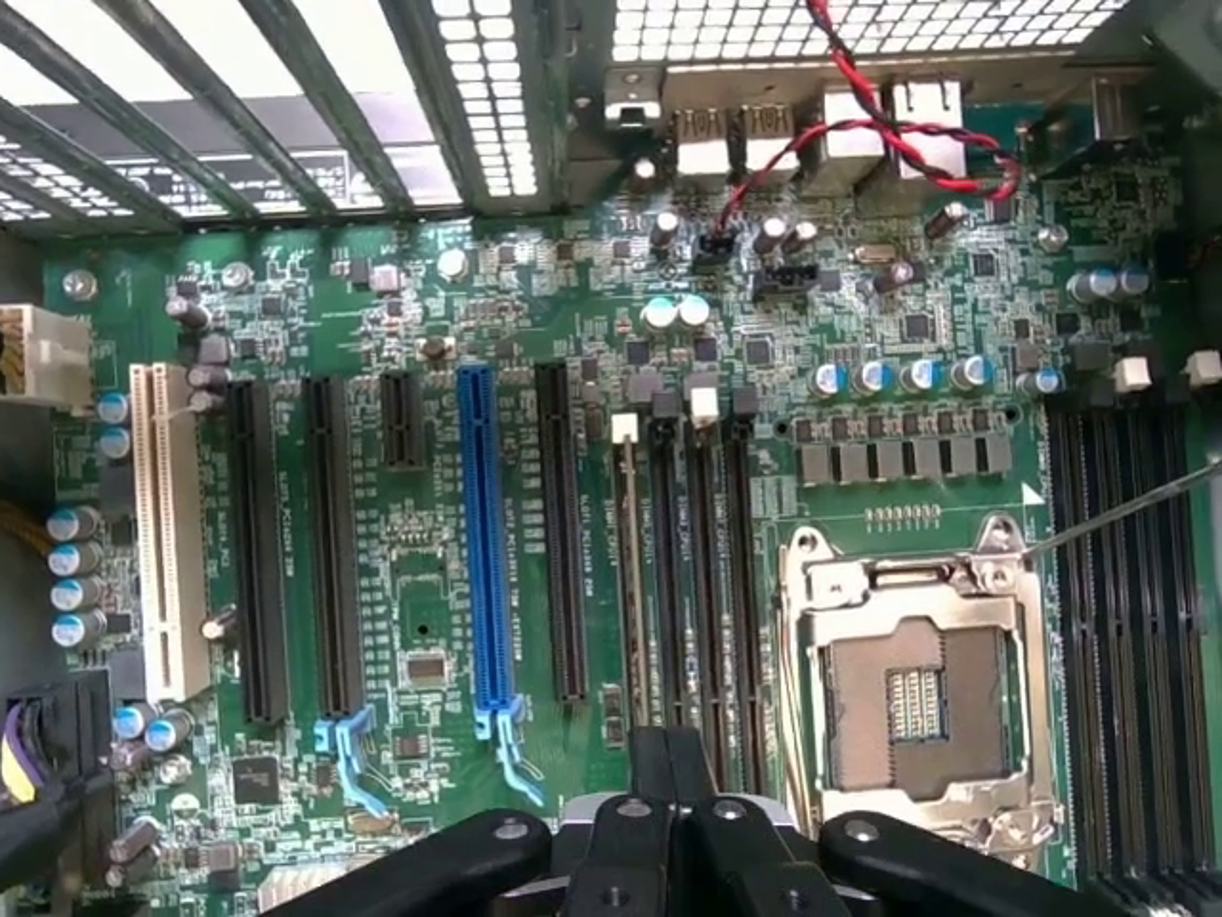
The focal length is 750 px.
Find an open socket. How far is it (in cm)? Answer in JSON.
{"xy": [917, 698], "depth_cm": 21.1}
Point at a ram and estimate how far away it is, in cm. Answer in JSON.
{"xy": [631, 574], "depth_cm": 20.8}
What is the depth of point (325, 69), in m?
0.13
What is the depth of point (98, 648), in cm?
20.2
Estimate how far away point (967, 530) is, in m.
0.21
